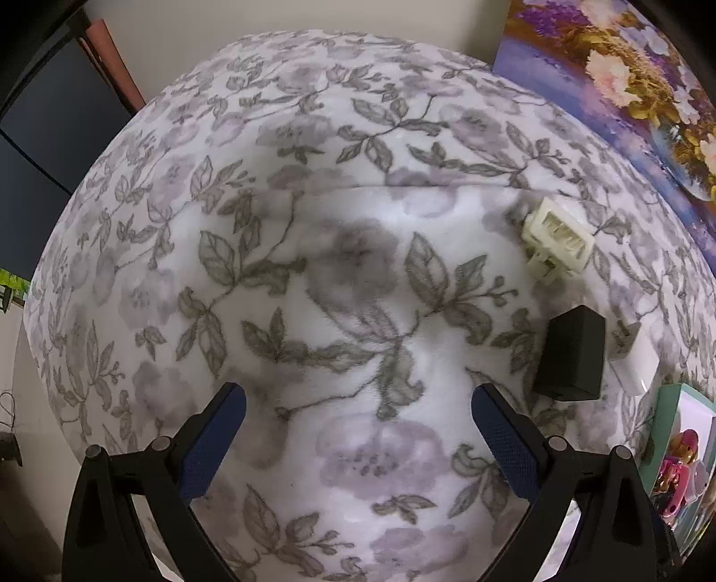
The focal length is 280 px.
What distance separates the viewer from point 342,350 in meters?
0.155

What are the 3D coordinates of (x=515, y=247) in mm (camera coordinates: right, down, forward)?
(111, -42, 166)

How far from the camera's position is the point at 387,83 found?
0.717 ft

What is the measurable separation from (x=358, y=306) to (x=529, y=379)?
11.8cm

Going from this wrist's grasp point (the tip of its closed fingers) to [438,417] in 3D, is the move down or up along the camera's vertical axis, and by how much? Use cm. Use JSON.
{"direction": "down", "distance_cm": 2.8}

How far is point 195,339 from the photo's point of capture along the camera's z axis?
0.527 feet

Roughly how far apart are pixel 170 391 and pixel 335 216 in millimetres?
167

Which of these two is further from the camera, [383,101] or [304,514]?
[383,101]

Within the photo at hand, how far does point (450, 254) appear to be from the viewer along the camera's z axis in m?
0.167

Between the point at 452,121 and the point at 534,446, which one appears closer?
the point at 534,446

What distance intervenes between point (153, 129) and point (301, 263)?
331mm

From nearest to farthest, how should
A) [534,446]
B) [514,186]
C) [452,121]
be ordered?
[534,446], [514,186], [452,121]

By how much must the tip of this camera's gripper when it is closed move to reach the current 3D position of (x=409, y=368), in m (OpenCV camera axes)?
(0.030, 0.000, 0.021)

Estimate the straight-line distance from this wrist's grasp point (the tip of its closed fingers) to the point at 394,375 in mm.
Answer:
30

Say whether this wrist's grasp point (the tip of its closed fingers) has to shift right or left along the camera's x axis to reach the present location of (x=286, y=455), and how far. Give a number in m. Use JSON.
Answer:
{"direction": "left", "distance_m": 0.041}

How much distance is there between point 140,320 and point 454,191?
24.9 cm

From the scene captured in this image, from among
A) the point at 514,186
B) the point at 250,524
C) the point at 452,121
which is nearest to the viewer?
the point at 250,524

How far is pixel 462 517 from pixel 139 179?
42.1 centimetres

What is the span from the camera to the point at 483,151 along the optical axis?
189mm

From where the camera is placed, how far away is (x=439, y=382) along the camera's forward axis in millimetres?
148

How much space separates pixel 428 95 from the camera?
0.211 metres

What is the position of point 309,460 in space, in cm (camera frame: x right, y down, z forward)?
(-2.7, 8.9, 14.0)

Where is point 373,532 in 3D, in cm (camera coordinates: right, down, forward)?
(1.0, 13.7, 12.6)

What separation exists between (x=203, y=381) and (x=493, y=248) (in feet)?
0.690

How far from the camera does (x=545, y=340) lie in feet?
0.490

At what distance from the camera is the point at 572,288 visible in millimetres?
156
